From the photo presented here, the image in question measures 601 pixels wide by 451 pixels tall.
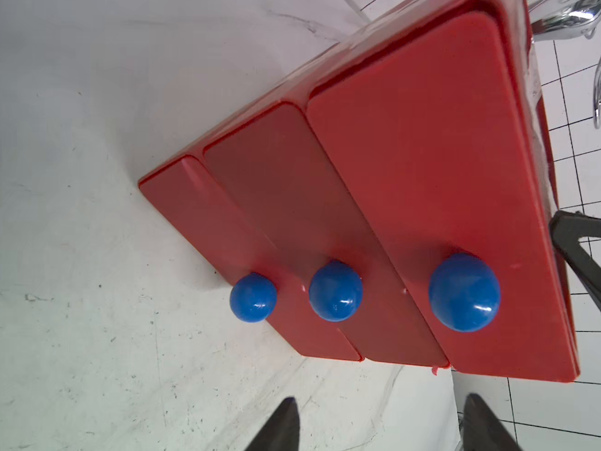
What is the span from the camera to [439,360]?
18.6 centimetres

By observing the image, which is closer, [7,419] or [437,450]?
[7,419]

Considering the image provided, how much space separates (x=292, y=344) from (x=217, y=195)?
15.1 centimetres

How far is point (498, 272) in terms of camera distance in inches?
4.79

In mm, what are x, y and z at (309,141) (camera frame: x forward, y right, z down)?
(130, 5, -32)

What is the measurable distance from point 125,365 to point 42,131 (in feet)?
0.42

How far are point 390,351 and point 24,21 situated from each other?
0.899 feet

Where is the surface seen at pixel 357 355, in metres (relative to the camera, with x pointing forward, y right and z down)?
(0.233, 0.045, 0.094)

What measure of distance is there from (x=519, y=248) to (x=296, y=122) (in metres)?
0.10

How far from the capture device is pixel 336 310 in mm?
162

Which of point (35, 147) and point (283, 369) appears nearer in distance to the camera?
point (35, 147)

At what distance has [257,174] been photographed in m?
0.16

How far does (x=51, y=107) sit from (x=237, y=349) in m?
0.18

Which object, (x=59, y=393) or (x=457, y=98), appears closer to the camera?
(x=457, y=98)

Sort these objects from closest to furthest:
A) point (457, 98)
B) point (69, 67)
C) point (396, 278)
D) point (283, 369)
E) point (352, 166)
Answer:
point (457, 98), point (352, 166), point (396, 278), point (69, 67), point (283, 369)

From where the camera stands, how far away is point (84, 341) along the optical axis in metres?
0.20

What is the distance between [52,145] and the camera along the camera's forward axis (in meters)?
0.20

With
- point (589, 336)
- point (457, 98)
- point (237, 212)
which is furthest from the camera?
point (589, 336)

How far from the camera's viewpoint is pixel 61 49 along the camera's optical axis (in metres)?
0.21

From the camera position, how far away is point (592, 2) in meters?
0.25

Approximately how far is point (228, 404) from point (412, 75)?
0.24 m

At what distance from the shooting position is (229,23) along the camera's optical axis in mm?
297

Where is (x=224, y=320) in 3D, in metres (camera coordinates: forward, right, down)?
(0.250, -0.054, 0.068)
